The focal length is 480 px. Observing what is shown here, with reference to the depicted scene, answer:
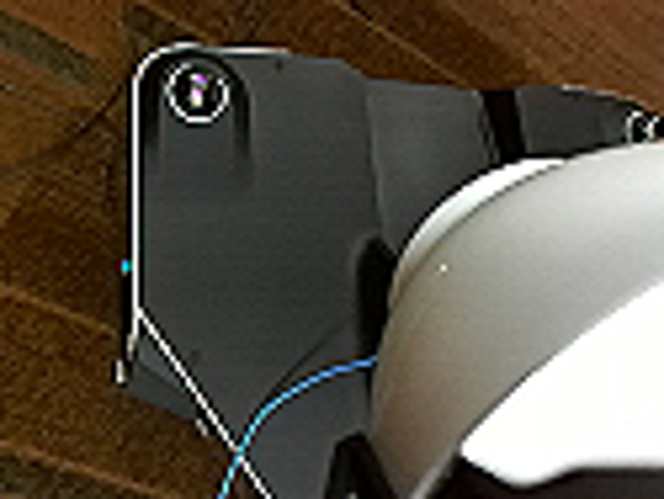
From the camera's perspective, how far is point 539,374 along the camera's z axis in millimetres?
101

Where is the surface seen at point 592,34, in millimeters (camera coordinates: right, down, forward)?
(527, -438, 1008)

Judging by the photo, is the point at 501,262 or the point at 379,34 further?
the point at 379,34

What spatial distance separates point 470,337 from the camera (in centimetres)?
11.8

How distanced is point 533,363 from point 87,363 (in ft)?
2.157

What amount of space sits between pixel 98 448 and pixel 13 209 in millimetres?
336

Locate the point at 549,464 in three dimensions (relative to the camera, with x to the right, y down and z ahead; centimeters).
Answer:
(5.5, 5.5, 12.6)

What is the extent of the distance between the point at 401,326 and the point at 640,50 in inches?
46.42

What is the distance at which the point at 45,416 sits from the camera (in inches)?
23.89

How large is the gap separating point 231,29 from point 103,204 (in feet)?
1.092

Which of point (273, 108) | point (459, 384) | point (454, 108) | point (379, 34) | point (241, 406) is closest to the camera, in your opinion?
point (459, 384)

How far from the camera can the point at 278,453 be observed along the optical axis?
373mm

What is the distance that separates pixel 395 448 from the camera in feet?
0.390

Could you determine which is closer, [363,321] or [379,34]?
[363,321]

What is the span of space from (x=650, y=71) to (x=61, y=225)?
3.864ft

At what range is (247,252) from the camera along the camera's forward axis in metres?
0.403

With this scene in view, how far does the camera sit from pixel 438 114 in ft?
1.879

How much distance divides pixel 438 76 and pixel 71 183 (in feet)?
2.062

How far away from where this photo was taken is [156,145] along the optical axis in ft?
1.297

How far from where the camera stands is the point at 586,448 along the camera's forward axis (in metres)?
0.125

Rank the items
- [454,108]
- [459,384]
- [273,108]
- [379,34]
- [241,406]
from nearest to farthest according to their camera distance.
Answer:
1. [459,384]
2. [241,406]
3. [273,108]
4. [454,108]
5. [379,34]

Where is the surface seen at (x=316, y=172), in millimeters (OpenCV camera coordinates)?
(-15, -72, 448)

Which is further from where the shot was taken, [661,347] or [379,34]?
[379,34]
